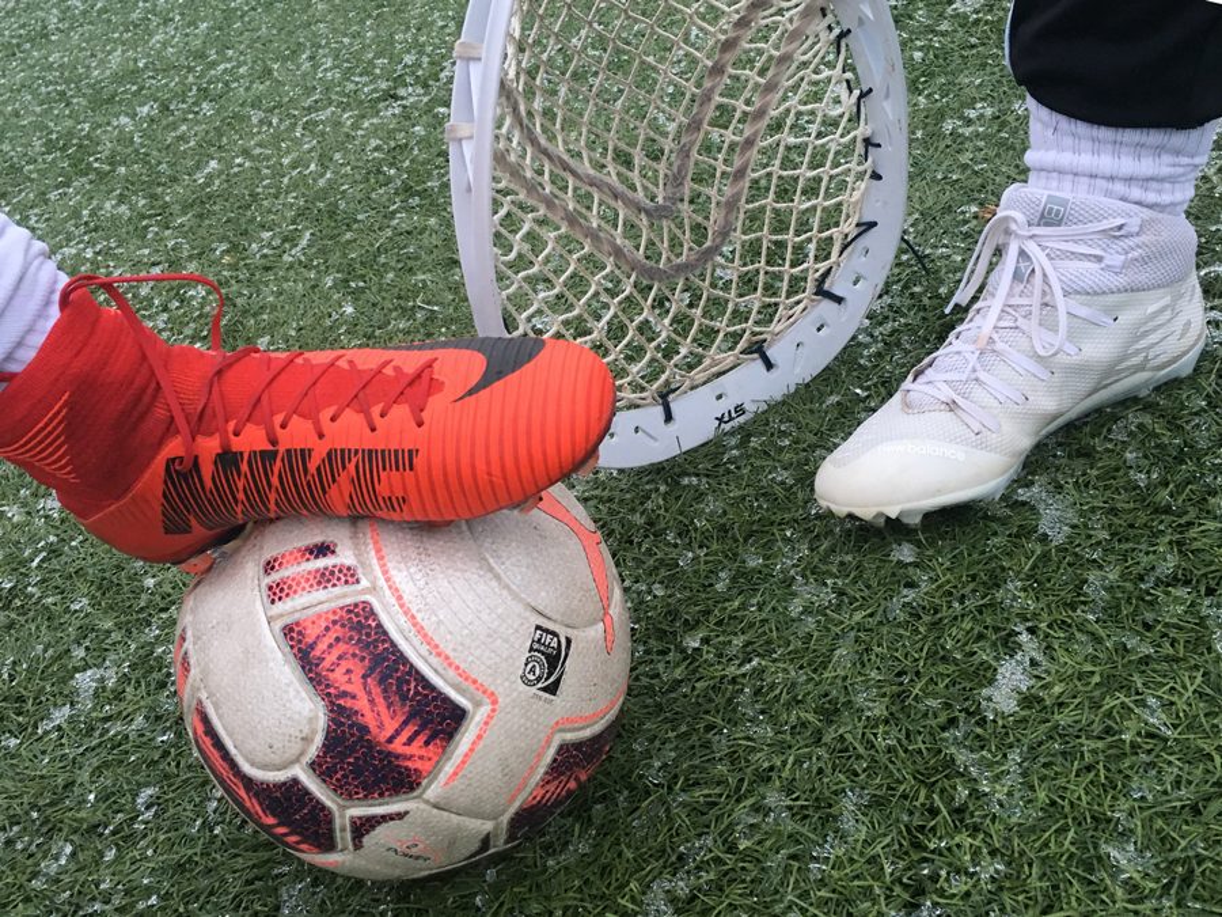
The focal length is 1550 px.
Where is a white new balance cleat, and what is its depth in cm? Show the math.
Position in the image: (1027, 353)
Edges: (837, 514), (1181, 218)
Size in pixels = √((1181 − 837)² + (514 − 218)²) = 454 px
Physical size ≈ 26.1 cm
Depth = focal length × physical size ÷ size in pixels = 1550 × 26.1 ÷ 454 = 89.1 cm
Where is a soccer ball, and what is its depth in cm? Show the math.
Position in the image: (406, 682)
Edges: (186, 719), (626, 645)
Size in pixels = √((626 − 186)² + (719 − 645)²) = 446 px
Physical size ≈ 21.5 cm
Depth = focal length × physical size ÷ size in pixels = 1550 × 21.5 ÷ 446 = 74.7 cm
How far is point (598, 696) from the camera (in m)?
0.773
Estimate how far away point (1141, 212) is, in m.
0.865
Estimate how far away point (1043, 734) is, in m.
0.779
